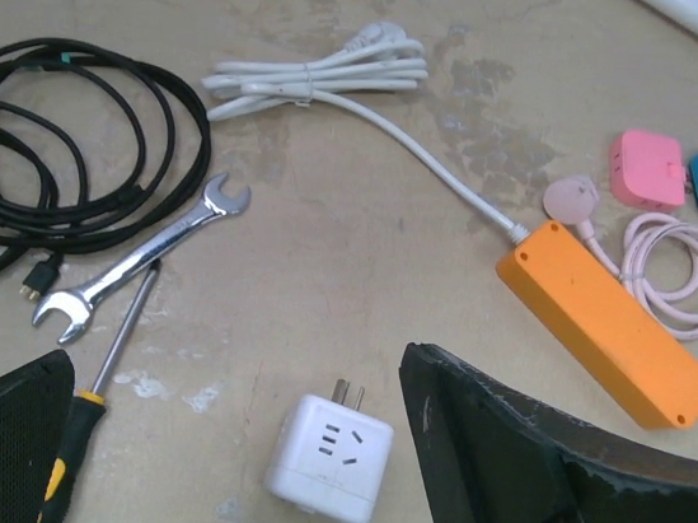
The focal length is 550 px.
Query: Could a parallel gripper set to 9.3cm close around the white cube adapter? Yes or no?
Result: Yes
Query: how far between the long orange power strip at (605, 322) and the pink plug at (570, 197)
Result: My estimate is 11.0cm.
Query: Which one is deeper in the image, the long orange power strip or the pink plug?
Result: The pink plug is further.
